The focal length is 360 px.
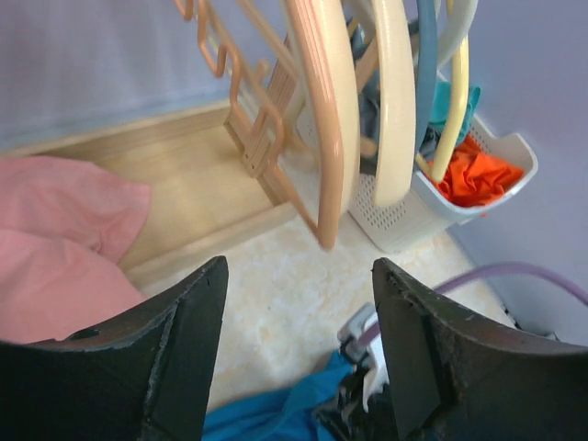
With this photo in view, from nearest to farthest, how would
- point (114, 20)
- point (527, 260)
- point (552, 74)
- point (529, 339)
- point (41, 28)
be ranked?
point (529, 339) → point (41, 28) → point (114, 20) → point (552, 74) → point (527, 260)

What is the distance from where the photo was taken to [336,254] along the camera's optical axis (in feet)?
2.048

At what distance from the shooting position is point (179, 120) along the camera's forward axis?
0.598 metres

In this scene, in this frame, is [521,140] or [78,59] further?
[521,140]

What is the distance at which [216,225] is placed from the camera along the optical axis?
574 mm

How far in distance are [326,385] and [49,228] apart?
40.2 cm

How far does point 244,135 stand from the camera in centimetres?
63.7

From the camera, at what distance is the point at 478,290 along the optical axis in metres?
0.684

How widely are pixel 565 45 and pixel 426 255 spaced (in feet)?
1.282

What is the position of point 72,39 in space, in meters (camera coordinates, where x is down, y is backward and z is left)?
(-0.254, -0.494, 0.316)

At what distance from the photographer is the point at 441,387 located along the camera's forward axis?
0.074 metres

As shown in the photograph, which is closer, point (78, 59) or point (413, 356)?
point (413, 356)

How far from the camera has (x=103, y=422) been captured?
64 mm

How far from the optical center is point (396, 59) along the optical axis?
0.479 feet

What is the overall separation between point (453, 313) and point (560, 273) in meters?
0.704

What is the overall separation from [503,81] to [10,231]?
744 mm

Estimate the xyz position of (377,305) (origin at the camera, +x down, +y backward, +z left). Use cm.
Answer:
(3.3, -14.0, -3.1)
